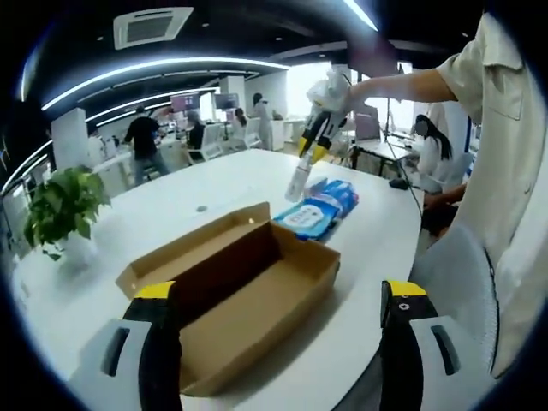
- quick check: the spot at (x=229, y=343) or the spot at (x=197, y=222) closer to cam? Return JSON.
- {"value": "spot at (x=229, y=343)"}
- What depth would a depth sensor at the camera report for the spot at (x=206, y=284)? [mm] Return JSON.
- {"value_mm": 262}
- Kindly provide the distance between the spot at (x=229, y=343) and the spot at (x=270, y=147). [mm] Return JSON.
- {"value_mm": 3988}
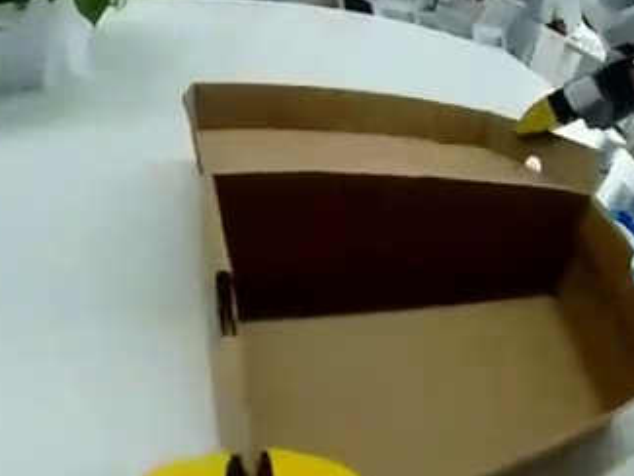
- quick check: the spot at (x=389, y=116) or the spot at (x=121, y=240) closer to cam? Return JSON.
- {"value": "spot at (x=121, y=240)"}
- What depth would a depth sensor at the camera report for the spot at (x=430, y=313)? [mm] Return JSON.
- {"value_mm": 257}
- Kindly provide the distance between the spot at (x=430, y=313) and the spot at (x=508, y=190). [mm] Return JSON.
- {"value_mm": 93}
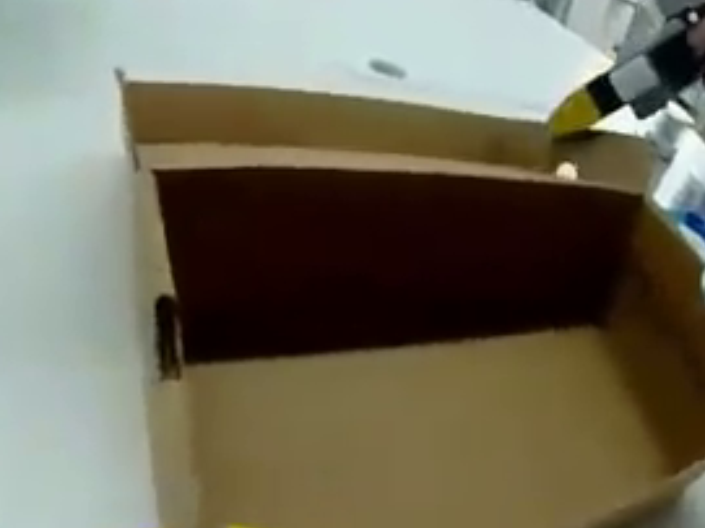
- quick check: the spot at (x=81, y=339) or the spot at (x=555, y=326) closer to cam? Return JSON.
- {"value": "spot at (x=81, y=339)"}
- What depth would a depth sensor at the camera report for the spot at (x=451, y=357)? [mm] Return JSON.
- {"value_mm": 267}
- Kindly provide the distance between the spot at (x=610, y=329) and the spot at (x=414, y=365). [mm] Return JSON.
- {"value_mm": 161}
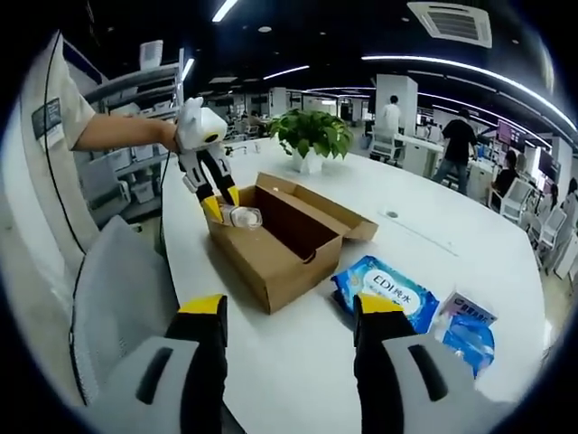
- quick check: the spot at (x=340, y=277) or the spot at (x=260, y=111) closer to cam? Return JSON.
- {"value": "spot at (x=340, y=277)"}
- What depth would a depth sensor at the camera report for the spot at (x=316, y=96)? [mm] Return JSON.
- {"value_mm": 5684}
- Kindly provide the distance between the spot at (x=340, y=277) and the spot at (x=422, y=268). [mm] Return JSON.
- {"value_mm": 218}
